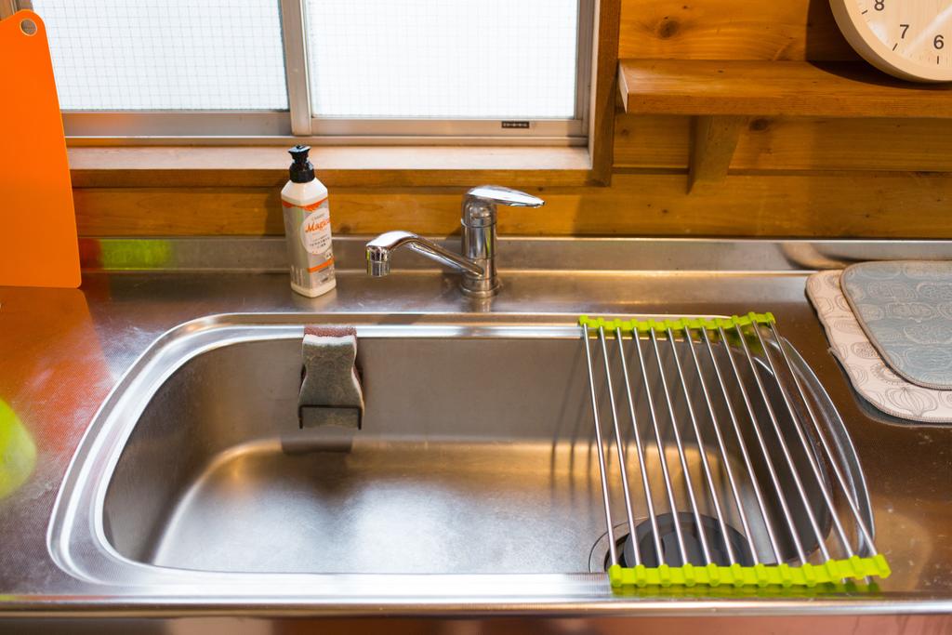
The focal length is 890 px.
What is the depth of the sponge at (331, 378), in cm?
121.4
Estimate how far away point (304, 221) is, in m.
1.254
